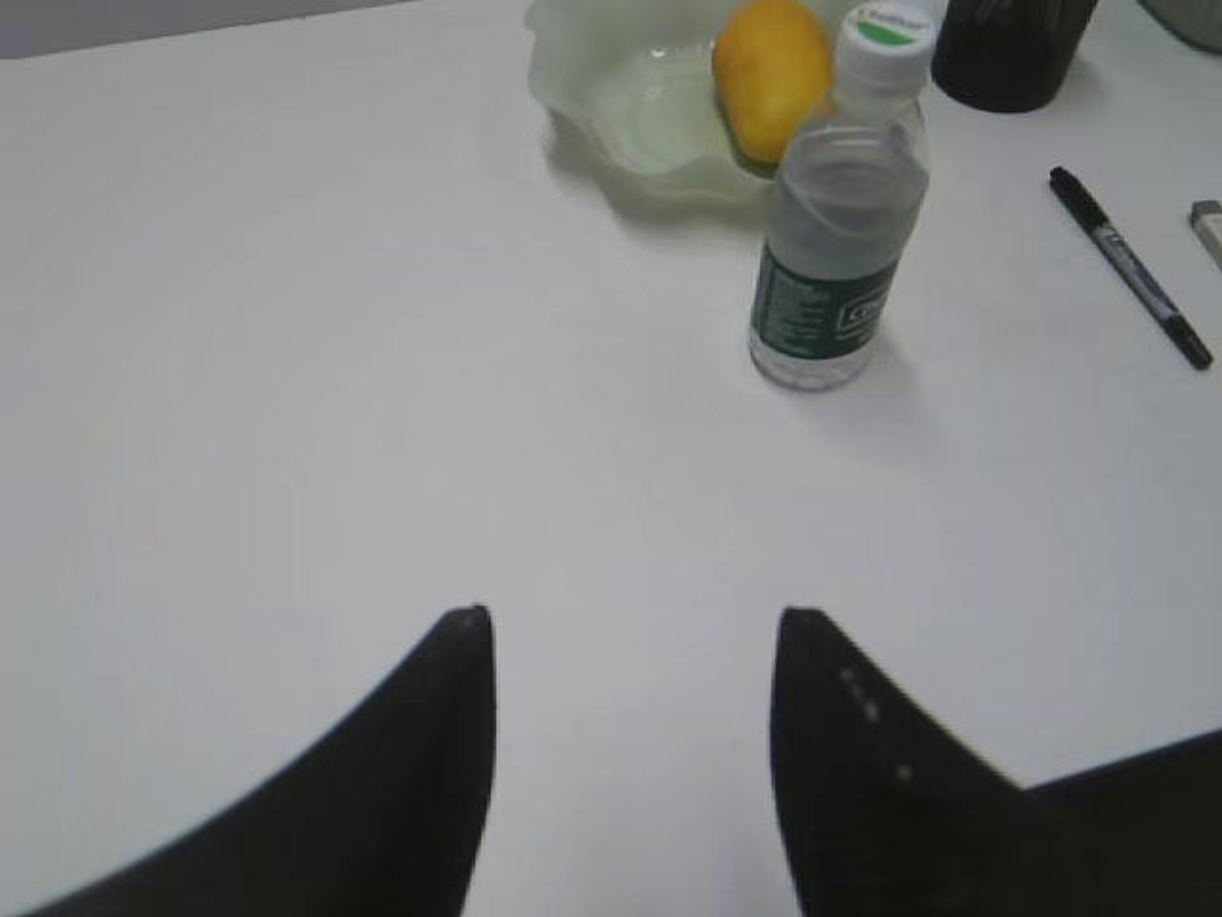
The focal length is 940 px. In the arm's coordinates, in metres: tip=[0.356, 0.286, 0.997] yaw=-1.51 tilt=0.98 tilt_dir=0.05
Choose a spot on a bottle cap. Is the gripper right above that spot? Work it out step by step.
Bottle cap: pixel (884, 48)
Where the gripper would land: below the image
Gap right in the image ≈ 0.086 m
Gap up in the image ≈ 0.239 m
Image right, in the arm's axes = (cos(yaw), sin(yaw)) = (cos(-1.51), sin(-1.51)) = (0.061, -0.998)
Image up, in the arm's axes = (-sin(yaw), cos(yaw)) = (0.998, 0.061)
Move = gap right × image right + gap up × image up = 0.086 × (0.061, -0.998) + 0.239 × (0.998, 0.061) = (0.244, -0.071) m
Target = tip + move = (0.356, 0.286) + (0.244, -0.071) = (0.600, 0.215) m
Distance to move = √(0.244² + (-0.071)²) = 0.254 m
Lined up (within 0.02 m)? 0.254 ≥ 0.02, so no
